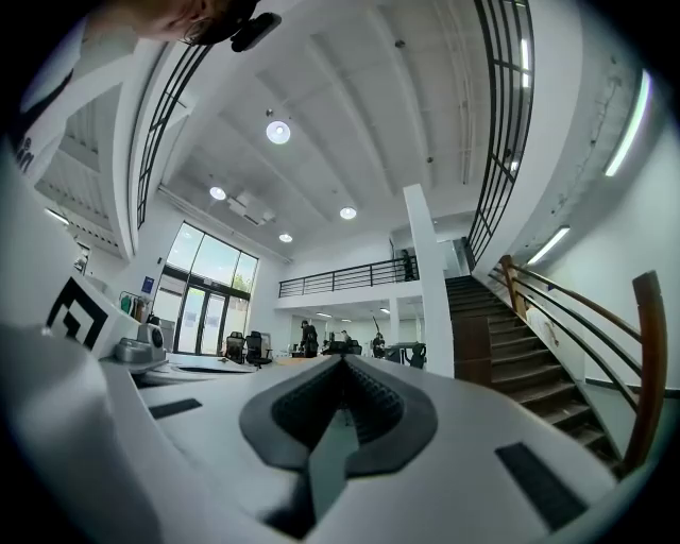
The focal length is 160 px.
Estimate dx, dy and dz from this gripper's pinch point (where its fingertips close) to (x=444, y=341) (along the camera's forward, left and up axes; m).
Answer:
(0.409, -0.384, -0.199)

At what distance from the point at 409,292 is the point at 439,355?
4348 mm

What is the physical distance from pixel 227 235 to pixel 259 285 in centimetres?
259.3

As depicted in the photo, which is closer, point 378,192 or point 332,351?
point 332,351

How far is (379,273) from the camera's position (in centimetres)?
548.4

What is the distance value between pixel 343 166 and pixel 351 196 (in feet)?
4.027

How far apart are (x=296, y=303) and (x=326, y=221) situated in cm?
391.5

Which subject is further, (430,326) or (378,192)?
(378,192)

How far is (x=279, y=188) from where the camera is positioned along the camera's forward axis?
17.543 ft

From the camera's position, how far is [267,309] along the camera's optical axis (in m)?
6.910

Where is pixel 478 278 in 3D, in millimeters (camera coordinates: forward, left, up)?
(3218, -3284, -107)

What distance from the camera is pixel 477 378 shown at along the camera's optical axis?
0.412m

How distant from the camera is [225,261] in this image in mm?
5728

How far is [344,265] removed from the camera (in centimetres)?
631.9

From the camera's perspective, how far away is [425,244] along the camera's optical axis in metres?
0.678

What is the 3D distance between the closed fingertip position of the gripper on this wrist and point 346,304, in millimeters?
5657

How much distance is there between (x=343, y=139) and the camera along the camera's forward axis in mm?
3996

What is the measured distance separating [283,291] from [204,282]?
11.578ft

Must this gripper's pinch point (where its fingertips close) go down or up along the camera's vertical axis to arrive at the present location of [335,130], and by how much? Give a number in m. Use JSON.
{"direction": "up", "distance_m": 4.260}

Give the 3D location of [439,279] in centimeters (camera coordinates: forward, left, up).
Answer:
(60.1, -39.3, -2.3)

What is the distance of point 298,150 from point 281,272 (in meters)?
5.702

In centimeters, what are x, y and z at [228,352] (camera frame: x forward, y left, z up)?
(341.3, 300.6, -203.7)

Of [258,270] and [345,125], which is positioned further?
[258,270]

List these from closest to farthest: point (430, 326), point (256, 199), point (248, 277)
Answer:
point (430, 326) < point (256, 199) < point (248, 277)

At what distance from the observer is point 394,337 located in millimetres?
4286

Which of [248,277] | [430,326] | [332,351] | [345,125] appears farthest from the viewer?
[248,277]

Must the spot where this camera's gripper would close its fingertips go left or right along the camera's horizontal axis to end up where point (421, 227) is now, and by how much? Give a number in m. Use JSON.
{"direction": "right", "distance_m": 0.383}
